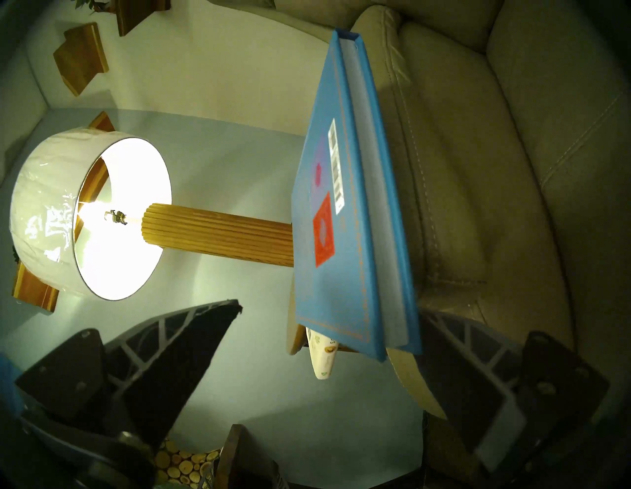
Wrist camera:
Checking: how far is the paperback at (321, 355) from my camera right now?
The depth is 22.7 cm.
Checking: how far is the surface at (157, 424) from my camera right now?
The depth is 6.0 cm.
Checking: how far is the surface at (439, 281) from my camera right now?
The depth is 11.3 cm.
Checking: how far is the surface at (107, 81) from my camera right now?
The depth is 103.7 cm.
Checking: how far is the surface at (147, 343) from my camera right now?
The depth is 6.8 cm.
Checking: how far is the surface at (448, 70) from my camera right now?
The depth is 23.1 cm.
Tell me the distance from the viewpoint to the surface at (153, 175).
Maybe 75.5 cm.
